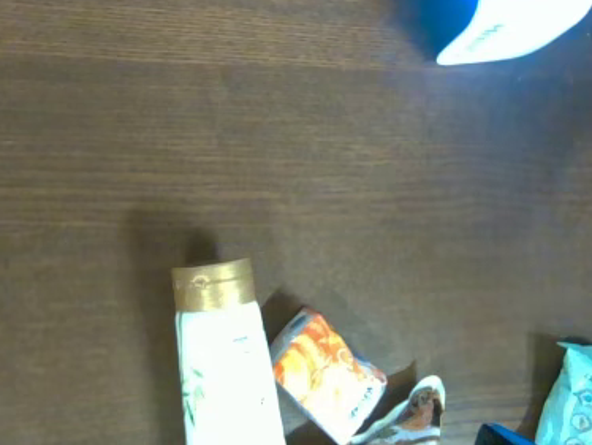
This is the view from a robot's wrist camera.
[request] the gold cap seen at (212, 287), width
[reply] My estimate is 2.4 cm.
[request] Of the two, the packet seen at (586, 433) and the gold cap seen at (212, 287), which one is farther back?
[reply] The packet is deeper.
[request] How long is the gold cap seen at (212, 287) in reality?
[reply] 4.5 cm.
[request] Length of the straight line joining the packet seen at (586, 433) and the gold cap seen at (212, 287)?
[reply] About 30.6 cm, straight-line.
